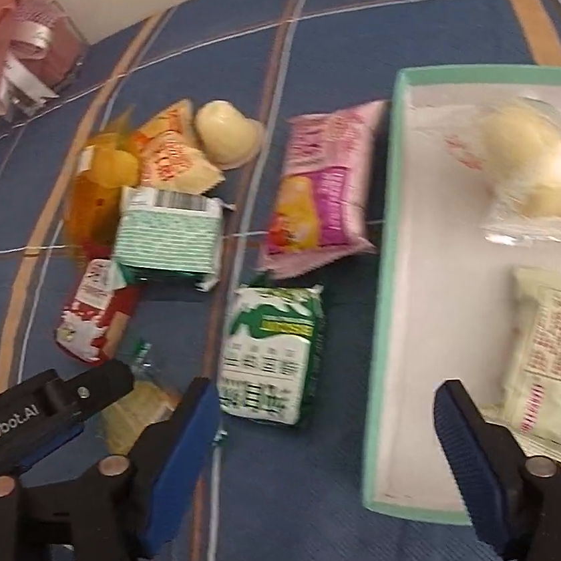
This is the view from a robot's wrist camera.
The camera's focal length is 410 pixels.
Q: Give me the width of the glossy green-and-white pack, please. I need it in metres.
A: 0.046 m or so.
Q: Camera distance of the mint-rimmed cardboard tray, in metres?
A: 0.176 m from the camera.
